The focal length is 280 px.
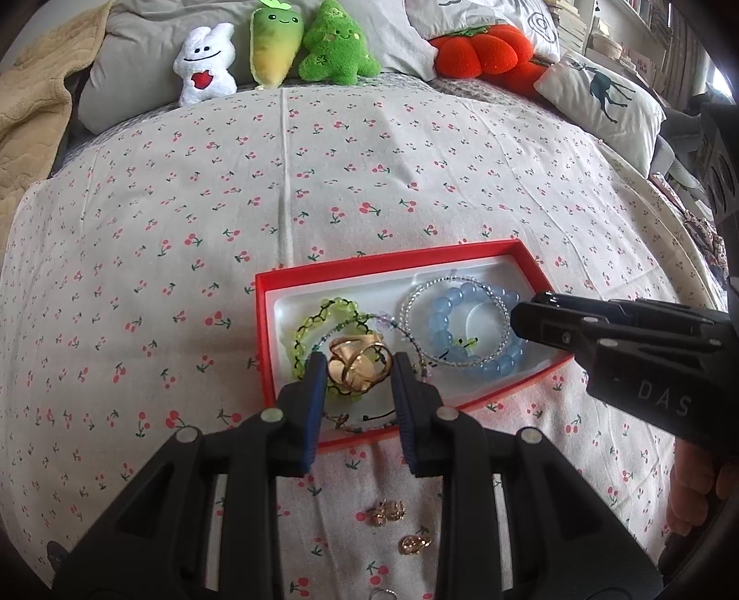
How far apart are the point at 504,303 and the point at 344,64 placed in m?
0.510

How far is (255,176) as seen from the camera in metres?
0.272

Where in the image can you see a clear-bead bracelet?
(416,296)

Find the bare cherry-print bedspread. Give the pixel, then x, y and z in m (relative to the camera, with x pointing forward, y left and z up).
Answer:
(370, 185), at (0.261, -0.013, 0.102)

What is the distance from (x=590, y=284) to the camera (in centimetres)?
22.3

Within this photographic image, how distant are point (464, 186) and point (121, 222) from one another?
387 millimetres

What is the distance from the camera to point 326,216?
0.233 m

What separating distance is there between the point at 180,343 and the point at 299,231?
0.416ft

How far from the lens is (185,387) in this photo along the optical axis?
149 mm

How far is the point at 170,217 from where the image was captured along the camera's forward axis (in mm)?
230

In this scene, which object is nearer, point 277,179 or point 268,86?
point 277,179

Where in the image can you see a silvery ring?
(386, 592)

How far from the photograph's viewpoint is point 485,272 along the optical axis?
0.176 metres

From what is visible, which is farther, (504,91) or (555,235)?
(504,91)

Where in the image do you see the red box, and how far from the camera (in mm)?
(384, 263), 162 mm

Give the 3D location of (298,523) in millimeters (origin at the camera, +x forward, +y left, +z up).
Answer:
(115, 33, -129)

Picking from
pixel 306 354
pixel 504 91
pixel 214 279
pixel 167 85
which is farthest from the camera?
pixel 504 91

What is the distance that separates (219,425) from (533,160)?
19.22 inches

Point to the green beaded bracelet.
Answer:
[324, 314]

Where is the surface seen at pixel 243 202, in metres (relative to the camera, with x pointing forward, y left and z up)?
(0.241, 0.106, 0.082)

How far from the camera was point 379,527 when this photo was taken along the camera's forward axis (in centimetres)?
11.9

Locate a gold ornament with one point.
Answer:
(356, 365)

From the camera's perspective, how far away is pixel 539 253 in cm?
23.8
